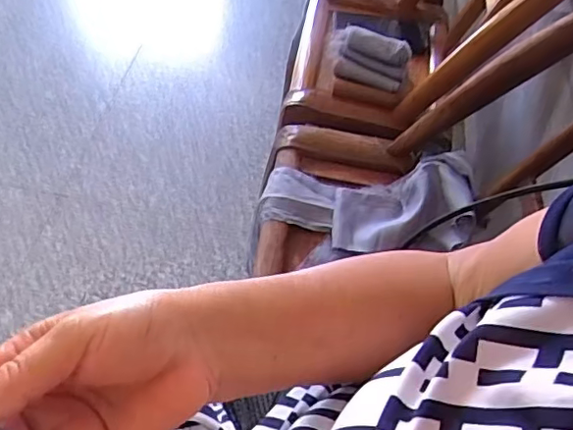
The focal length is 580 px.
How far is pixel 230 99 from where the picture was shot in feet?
4.540

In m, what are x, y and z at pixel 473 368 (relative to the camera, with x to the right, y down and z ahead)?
(0.075, 0.062, 0.235)

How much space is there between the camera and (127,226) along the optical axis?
109.4 cm

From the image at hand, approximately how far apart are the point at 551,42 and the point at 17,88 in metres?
1.131

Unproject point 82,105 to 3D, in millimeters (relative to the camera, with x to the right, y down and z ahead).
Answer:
(-461, -248, 1289)

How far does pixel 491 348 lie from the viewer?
0.235 metres

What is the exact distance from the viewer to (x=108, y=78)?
1.369 m

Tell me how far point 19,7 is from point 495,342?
1.662 metres

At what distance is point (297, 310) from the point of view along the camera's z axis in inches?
12.18

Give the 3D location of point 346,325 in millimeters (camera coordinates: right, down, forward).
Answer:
(34, 62, 324)

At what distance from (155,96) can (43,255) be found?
492 mm

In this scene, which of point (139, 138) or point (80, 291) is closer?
point (80, 291)

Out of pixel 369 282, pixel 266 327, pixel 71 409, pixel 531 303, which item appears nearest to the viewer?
pixel 531 303

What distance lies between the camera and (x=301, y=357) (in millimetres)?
305

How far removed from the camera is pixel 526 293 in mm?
242

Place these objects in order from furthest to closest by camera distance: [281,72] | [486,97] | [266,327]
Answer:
[281,72]
[486,97]
[266,327]

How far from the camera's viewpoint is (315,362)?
1.020 ft

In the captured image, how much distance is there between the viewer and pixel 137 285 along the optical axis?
3.300ft

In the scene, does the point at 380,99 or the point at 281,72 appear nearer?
the point at 380,99

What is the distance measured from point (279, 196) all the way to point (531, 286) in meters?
0.525

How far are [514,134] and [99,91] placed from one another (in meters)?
0.905

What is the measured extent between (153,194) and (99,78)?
400mm

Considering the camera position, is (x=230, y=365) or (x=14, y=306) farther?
(x=14, y=306)
